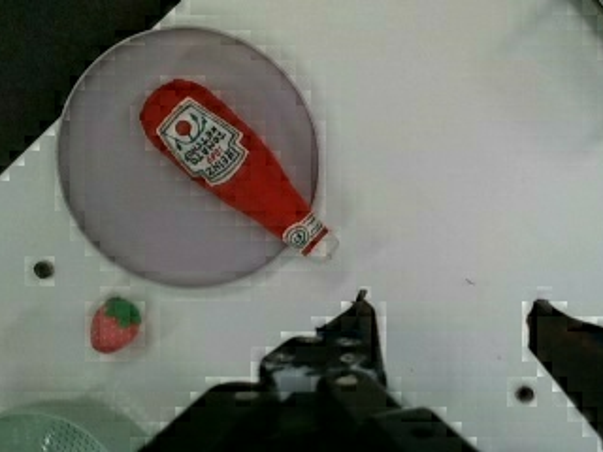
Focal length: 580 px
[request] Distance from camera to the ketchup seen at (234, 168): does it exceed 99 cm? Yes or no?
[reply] No.
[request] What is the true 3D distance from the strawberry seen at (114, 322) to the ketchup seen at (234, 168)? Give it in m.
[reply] Approximately 0.180 m.
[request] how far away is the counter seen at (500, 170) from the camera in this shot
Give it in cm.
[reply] 53.9 cm or so.
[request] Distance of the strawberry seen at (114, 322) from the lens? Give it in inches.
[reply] Estimated at 21.2 in.
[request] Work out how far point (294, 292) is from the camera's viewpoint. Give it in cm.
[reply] 54.6 cm.
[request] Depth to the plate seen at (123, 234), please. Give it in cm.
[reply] About 55.1 cm.
